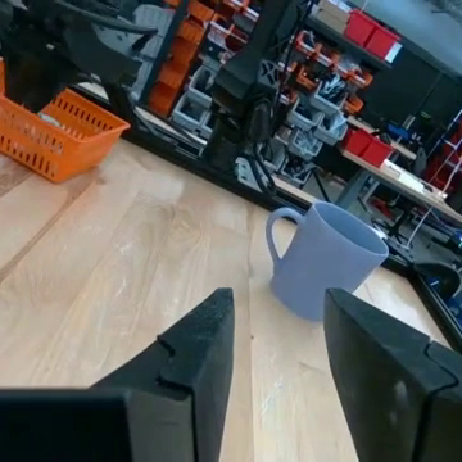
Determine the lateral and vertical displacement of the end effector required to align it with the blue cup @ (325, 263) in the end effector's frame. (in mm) It's 71 millimeters to the right and 106 millimeters down in the gripper's frame.
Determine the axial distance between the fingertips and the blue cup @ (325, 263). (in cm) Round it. 26 centimeters forward.
